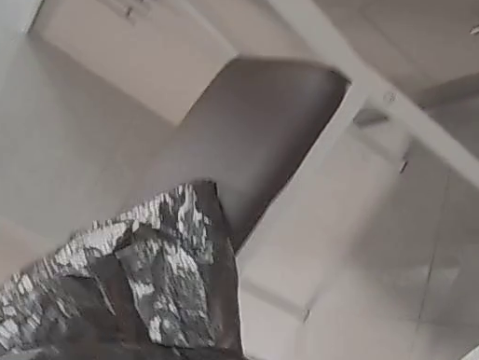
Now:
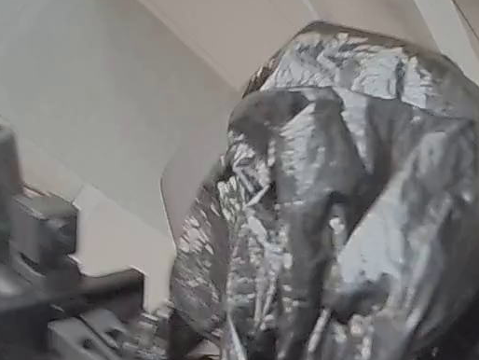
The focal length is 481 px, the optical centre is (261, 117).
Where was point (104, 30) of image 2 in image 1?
[57, 100]
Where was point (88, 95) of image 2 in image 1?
[49, 164]
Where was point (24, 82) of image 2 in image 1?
out of view
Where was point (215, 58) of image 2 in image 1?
[162, 106]
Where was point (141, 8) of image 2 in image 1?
[90, 74]
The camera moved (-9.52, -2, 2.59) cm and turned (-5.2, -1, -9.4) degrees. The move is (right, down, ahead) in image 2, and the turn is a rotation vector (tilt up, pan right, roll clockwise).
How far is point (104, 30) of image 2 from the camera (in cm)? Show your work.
Same point in image 1: (57, 100)
Lens distortion: too large to triangulate
Depth ≈ 118.7 cm
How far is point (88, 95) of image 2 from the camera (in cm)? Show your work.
Same point in image 1: (49, 164)
Lens distortion: too large to triangulate
Depth ≈ 115.9 cm
